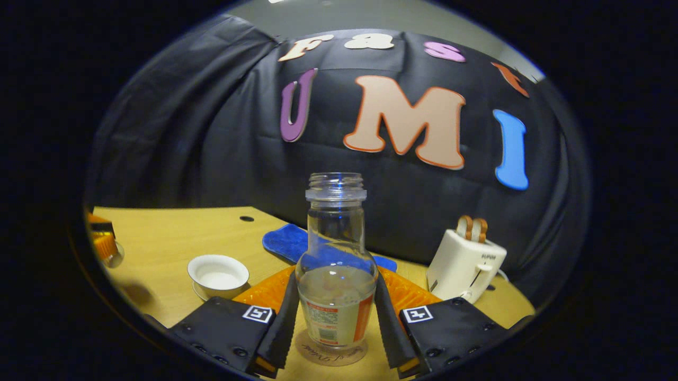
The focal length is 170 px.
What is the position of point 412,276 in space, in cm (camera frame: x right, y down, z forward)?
(21.2, 27.0, 41.0)

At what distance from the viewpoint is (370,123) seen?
19.36 inches

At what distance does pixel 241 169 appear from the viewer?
2.268 ft

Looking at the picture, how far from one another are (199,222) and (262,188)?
0.32 meters

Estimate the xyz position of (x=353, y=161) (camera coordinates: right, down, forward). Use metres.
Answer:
(0.041, -0.121, 0.526)

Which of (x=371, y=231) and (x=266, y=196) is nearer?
(x=371, y=231)

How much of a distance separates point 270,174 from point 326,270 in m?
0.62

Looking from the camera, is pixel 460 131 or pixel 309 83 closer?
pixel 460 131

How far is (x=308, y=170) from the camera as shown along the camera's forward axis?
0.58 meters

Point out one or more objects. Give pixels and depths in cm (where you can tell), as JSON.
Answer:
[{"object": "white toaster", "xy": [466, 264], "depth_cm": 23.1}, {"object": "clear water bottle", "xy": [336, 238]}, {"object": "round coaster", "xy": [330, 355]}, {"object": "teacup", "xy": [218, 275]}]

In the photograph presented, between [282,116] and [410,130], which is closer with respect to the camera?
[410,130]

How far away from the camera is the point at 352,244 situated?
0.11 meters

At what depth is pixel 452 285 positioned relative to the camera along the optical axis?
0.776ft

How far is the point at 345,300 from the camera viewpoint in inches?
3.47

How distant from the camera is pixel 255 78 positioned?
63.0 centimetres

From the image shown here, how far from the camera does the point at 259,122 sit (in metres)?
0.64

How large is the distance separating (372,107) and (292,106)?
12.39 inches

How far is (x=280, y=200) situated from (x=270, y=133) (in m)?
0.32
